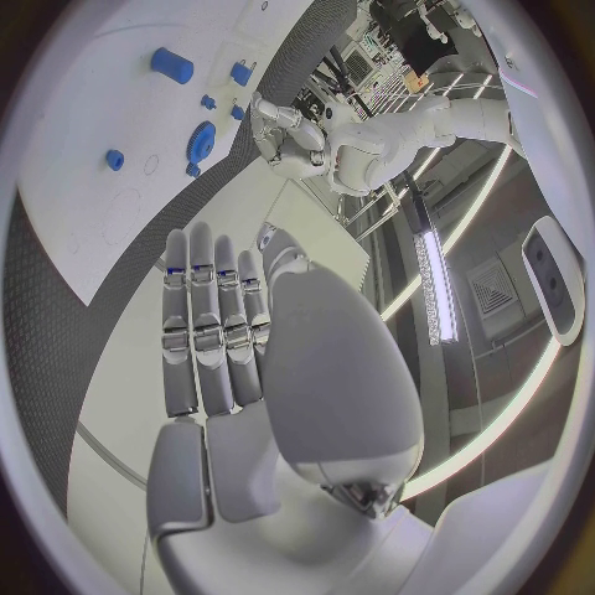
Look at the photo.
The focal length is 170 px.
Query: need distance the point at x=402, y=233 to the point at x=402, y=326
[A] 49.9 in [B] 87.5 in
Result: [A] 49.9 in
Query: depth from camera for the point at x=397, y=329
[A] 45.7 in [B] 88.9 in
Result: [B] 88.9 in
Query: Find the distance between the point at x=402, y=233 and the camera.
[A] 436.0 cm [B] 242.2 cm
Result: [B] 242.2 cm
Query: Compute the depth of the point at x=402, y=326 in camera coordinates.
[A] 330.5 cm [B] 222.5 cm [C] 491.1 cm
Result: [B] 222.5 cm
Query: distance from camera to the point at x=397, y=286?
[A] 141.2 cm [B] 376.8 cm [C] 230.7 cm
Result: [C] 230.7 cm
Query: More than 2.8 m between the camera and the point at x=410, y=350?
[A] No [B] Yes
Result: [A] No
